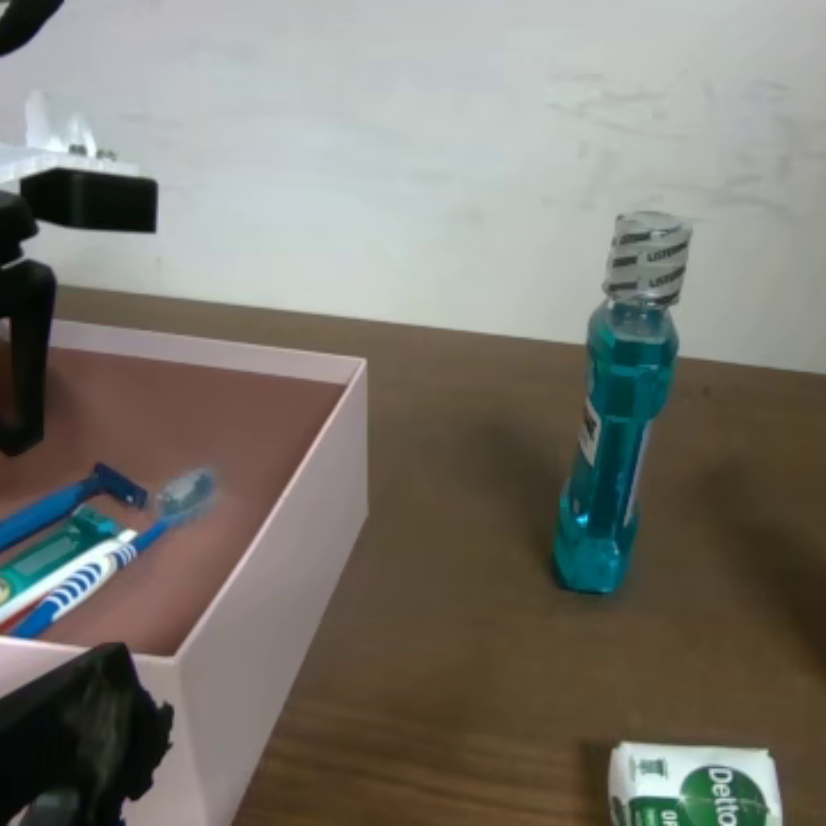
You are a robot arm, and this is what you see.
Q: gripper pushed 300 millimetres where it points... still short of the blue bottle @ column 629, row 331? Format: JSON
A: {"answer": false}
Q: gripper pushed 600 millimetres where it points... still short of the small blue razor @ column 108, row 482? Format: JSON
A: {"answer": false}
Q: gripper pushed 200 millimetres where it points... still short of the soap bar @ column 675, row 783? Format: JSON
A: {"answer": false}
